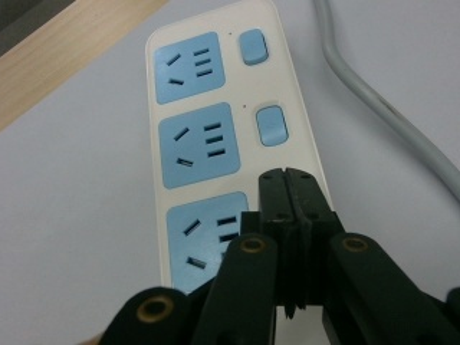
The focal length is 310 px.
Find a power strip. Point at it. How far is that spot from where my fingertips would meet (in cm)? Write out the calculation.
Where the fingertips would meet: pixel (287, 190), depth ≈ 11.2 cm
Power strip: pixel (199, 135), depth ≈ 13.6 cm
Ahead = object depth - fingertip depth = 13.6 - 11.2 = 2.4 cm
Right of the fingertips ≈ -3.6 cm
Down from the fingertips ≈ -2.2 cm
Distance = √(ahead² + right² + down²) = √(2.4² + (-3.6)² + (-2.2)²) = 4.9 cm
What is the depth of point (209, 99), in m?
0.141
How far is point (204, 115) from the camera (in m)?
0.139
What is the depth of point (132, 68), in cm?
19.7
